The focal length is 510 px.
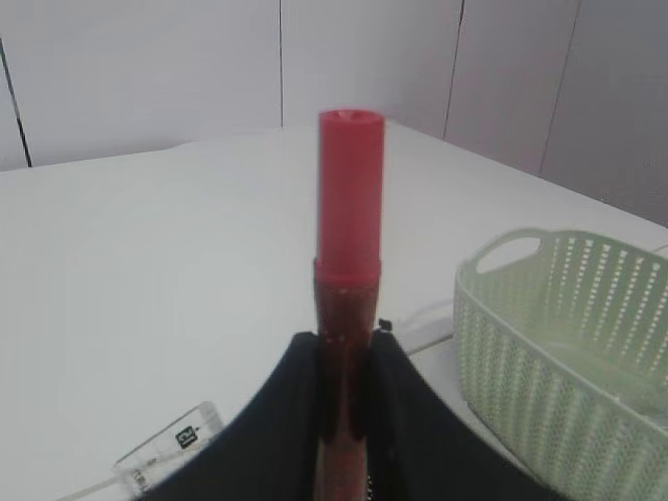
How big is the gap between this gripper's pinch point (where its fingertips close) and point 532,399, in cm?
19.8

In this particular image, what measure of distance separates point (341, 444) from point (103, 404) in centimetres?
28.6

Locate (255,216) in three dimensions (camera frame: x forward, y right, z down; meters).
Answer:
(0.604, -0.094, -0.020)

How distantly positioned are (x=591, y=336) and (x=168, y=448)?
0.355 meters

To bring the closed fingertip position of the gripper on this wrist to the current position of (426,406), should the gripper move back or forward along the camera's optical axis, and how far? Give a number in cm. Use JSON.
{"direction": "back", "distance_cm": 3.5}

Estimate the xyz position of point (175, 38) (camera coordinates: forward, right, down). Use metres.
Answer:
(0.778, -0.239, -0.294)

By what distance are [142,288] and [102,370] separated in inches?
4.11

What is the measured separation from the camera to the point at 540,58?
1.198 meters

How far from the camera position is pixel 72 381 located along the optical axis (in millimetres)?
361

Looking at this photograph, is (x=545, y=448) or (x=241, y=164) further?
(x=241, y=164)

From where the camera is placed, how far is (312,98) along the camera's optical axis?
0.940 m

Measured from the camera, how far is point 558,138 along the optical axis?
4.276 feet

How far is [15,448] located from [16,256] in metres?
0.253

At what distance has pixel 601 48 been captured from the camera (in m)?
1.164

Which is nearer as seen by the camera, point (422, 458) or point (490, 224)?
point (422, 458)

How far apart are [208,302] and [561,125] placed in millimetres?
1127

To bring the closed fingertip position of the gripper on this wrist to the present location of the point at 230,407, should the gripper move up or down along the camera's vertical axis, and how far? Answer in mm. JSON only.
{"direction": "down", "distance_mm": 85}

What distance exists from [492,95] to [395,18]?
1.099ft

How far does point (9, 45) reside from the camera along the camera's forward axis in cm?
67.4

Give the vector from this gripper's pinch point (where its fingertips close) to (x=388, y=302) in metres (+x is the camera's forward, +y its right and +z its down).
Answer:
(0.339, 0.046, 0.030)

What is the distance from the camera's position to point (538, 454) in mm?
293

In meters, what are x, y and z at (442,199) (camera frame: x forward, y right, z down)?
(0.666, 0.139, -0.043)

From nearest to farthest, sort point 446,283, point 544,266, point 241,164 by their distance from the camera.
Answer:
point 544,266 < point 446,283 < point 241,164

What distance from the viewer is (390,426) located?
0.271 feet

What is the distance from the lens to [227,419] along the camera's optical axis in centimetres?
33.7

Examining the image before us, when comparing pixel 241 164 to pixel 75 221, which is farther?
pixel 241 164

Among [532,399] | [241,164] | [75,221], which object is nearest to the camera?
[532,399]
